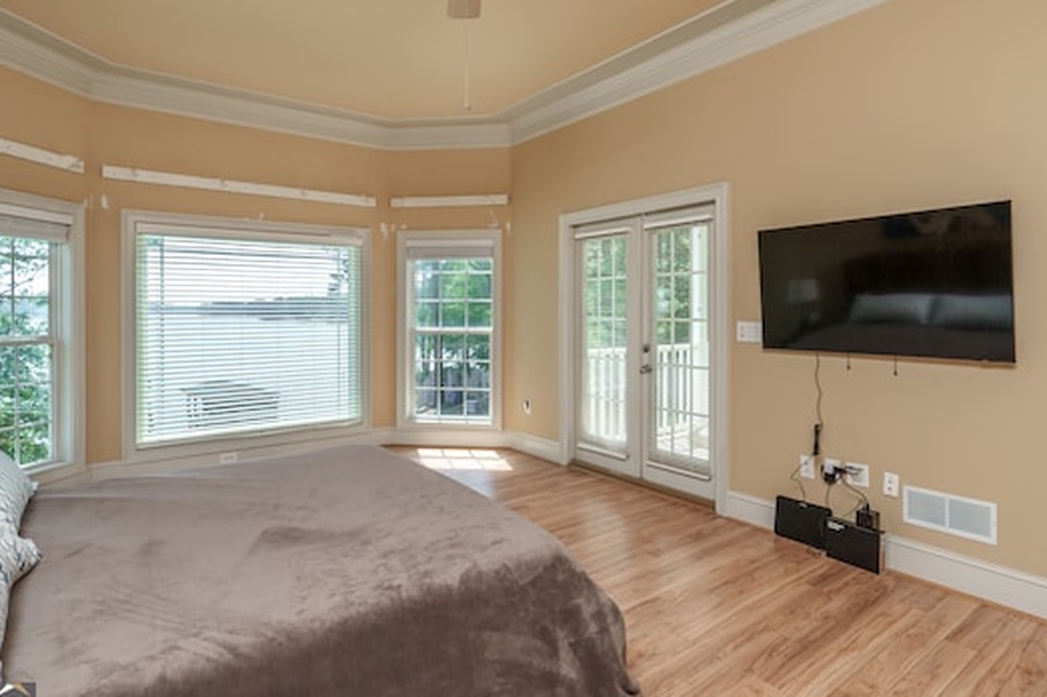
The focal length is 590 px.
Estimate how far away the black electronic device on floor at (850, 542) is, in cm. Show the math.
Edges: (824, 535), (882, 553)
Physical size ≈ 29.6 cm
Size in pixels = √((882 − 824)² + (553 − 535)²) = 61 px
Distance from the camera = focal length × physical size / size in pixels = 590 × 29.6 / 61 = 286.3 cm
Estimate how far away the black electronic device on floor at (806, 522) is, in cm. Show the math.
Edges: (773, 514), (826, 529)
Physical size ≈ 28.9 cm
Size in pixels = √((826 − 773)² + (529 − 514)²) = 55 px
Distance from the camera = focal length × physical size / size in pixels = 590 × 28.9 / 55 = 310.0 cm
